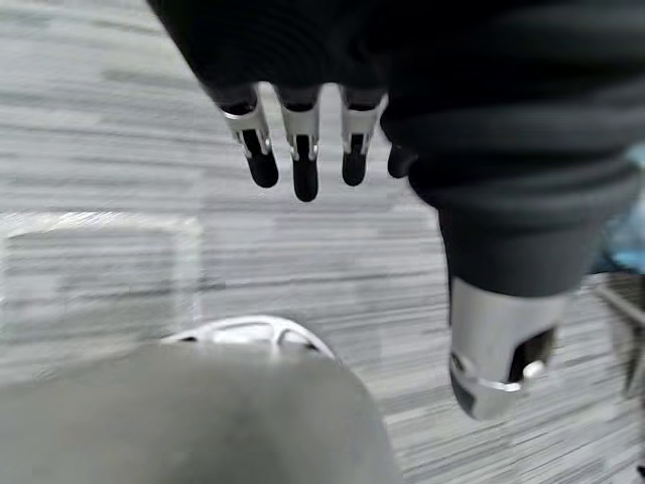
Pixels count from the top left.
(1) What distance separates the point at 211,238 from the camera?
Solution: I'd estimate 58.6 cm.
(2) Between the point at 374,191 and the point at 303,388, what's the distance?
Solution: Roughly 59.8 cm.
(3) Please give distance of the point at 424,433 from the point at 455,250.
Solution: The distance is about 73.6 cm.
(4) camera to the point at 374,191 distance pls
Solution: Estimated at 74.8 cm.
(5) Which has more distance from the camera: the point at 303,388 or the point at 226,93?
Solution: The point at 303,388 is farther.
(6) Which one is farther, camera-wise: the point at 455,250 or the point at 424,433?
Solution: It would be the point at 424,433.
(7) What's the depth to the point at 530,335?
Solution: Maybe 6.3 cm.
